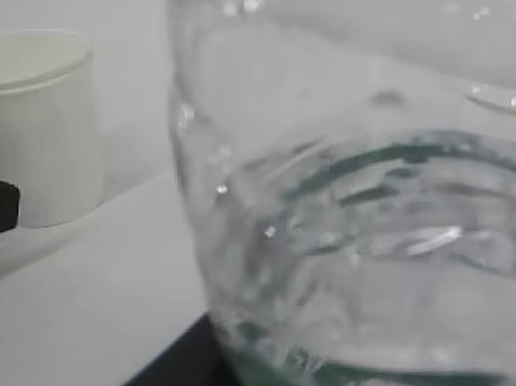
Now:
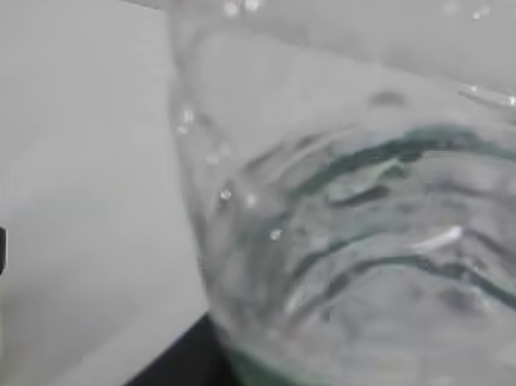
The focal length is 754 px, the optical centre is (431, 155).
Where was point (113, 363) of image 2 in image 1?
[131, 353]
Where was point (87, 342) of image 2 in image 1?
[106, 331]
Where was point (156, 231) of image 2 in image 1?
[176, 223]
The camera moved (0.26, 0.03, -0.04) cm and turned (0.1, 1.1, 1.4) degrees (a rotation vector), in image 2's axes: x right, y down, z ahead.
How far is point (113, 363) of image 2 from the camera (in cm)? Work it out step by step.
Match in image 1: (131, 353)
Lens distortion: small
Corrected for the turn = (131, 353) rotated by (-0.1, -1.1, -1.4) degrees = (119, 363)
Disparity in x = 119 - 113 = 6 px, too small to triangulate
Depth ~ 32.4 cm
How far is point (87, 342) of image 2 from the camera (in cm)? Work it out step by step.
Match in image 1: (106, 331)
Lens distortion: small
Corrected for the turn = (106, 331) rotated by (-0.1, -1.1, -1.4) degrees = (93, 342)
Disparity in x = 93 - 87 = 6 px, too small to triangulate
Depth ~ 33.5 cm
